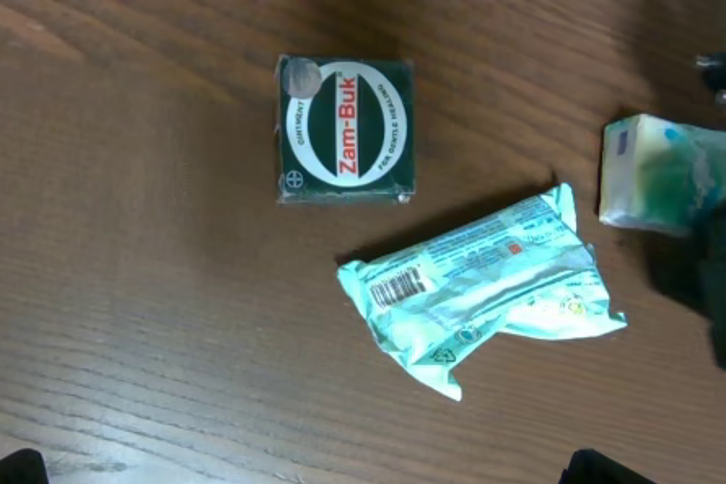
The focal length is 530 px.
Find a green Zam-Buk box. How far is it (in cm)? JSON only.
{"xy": [347, 96], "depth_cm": 23.8}
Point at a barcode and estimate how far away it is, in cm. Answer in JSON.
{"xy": [404, 286], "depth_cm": 24.4}
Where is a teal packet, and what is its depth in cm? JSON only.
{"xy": [502, 276], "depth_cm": 24.0}
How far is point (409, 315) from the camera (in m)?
0.241
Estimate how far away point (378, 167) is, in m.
0.241
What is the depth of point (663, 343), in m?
0.291
